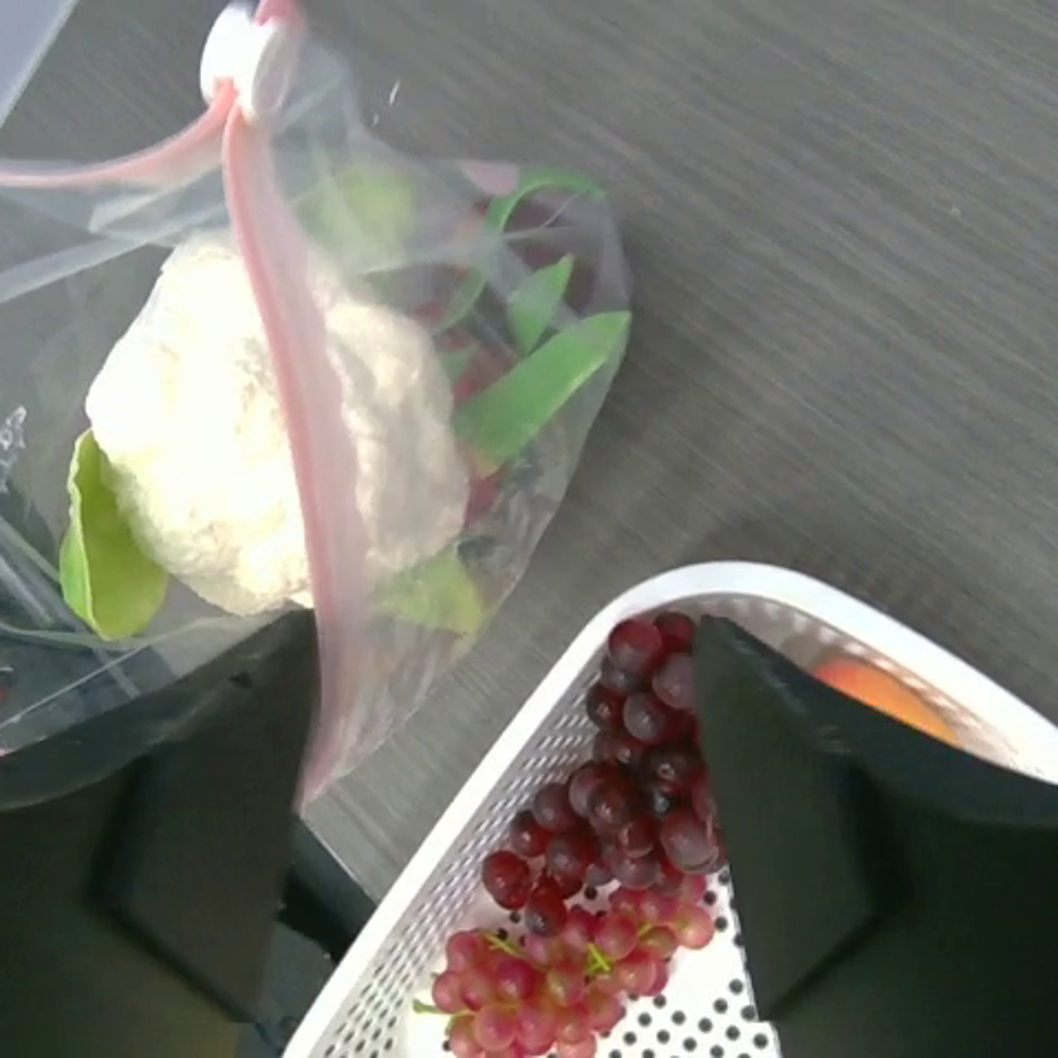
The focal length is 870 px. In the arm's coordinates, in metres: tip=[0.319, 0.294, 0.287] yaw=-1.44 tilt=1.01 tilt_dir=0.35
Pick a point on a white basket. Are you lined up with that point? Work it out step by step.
White basket: pixel (362, 1015)
Spot straight below the gripper: (671, 624)
Gap right in the image ≈ -0.147 m
Gap up in the image ≈ -0.178 m
Image right, in the arm's axes = (cos(yaw), sin(yaw)) = (cos(-1.44), sin(-1.44)) = (0.130, -0.991)
Image up, in the arm's axes = (-sin(yaw), cos(yaw)) = (0.991, 0.130)
Move = gap right · image right + gap up · image up = -0.147 · (0.130, -0.991) + (-0.178) · (0.991, 0.130) = (-0.196, 0.123) m
Goal = tip + move = (0.319, 0.294) + (-0.196, 0.123) = (0.123, 0.417) m
Length of the move = √((-0.196)² + 0.123²) = 0.231 m
Lined up (within 0.02 m)? 0.231 ≥ 0.02, so no
